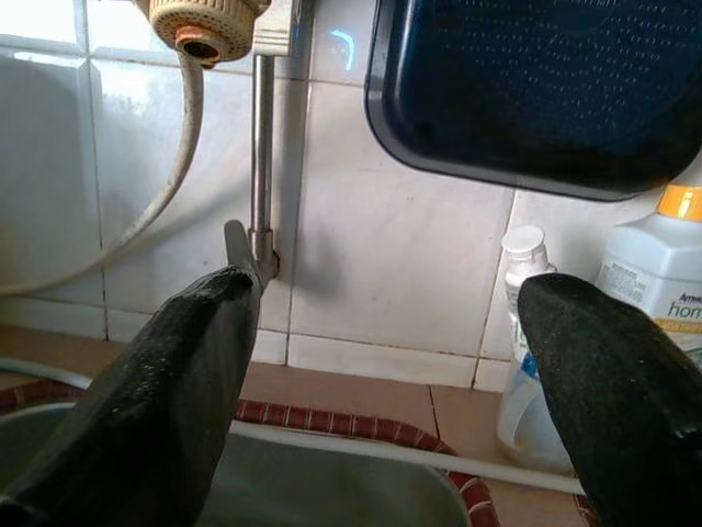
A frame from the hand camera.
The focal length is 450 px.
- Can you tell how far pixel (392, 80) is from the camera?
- 339 mm
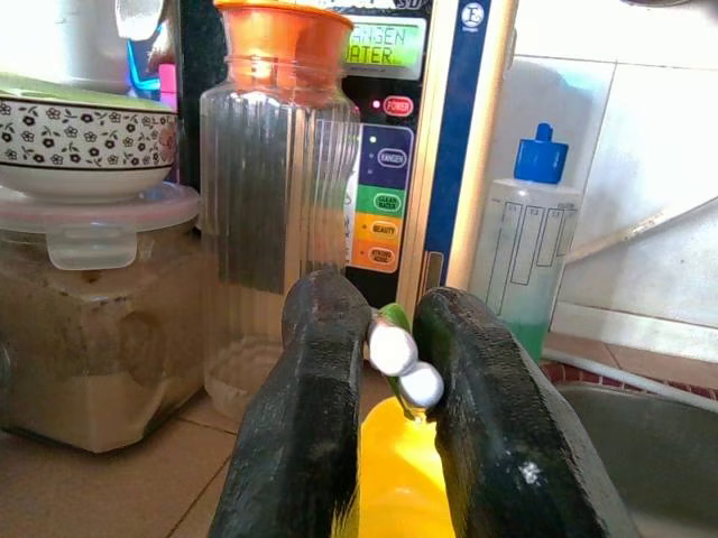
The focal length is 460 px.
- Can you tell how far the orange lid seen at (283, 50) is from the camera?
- 230 mm
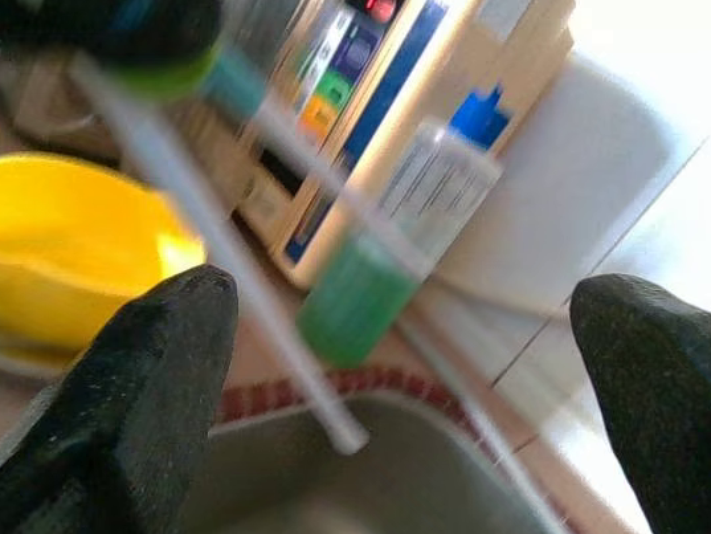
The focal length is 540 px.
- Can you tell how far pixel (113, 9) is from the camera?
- 82 mm
